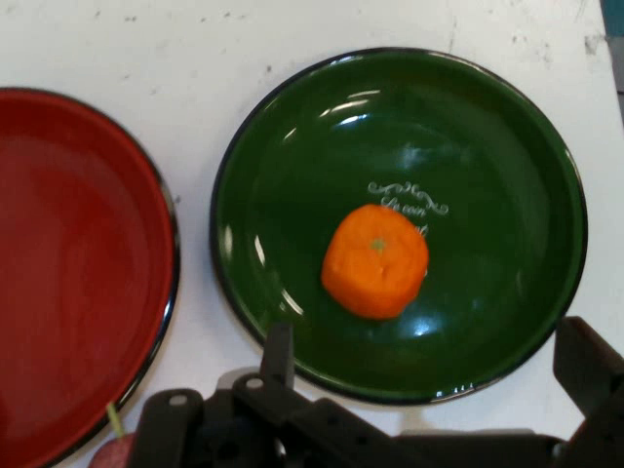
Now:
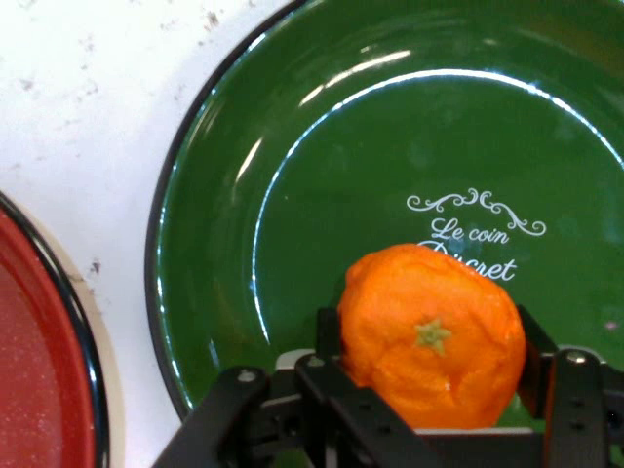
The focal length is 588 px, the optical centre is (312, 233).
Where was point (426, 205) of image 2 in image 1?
[379, 189]
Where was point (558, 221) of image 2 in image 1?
[456, 206]
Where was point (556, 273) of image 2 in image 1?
[451, 235]
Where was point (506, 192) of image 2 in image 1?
[427, 186]
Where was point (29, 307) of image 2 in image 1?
[137, 216]
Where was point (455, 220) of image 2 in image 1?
[396, 199]
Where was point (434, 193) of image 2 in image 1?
[385, 182]
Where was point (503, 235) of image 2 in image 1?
[422, 210]
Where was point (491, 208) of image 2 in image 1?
[417, 194]
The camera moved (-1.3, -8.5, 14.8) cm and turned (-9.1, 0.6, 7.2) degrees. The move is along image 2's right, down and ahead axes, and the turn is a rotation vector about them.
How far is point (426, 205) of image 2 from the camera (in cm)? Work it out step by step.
In image 1: (379, 189)
Lens distortion: small
With the camera's turn undone = (379, 189) rotated by (9.1, -0.6, -7.2) degrees = (362, 86)
Parallax in y = 86 − 205 = -119 px
Pixels from centre = 86 − 233 = -147 px
Depth = (focal length × move down − pixels from centre × move ahead) ÷ parallax = (588 × (-8.5) − (-147) × 14.8) ÷ (-119) = (-4998 − (-2175.6)) ÷ (-119) = -2822.4 ÷ (-119) = 23.7 cm
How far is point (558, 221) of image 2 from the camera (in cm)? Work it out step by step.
In image 1: (456, 206)
Lens distortion: small
With the camera's turn undone = (456, 206) rotated by (9.1, -0.6, -7.2) degrees = (442, 93)
Parallax in y = 93 − 221 = -128 px
Pixels from centre = 93 − 233 = -140 px
Depth = (focal length × move down − pixels from centre × move ahead) ÷ parallax = (588 × (-8.5) − (-140) × 14.8) ÷ (-128) = (-4998 − (-2072)) ÷ (-128) = -2926 ÷ (-128) = 22.9 cm
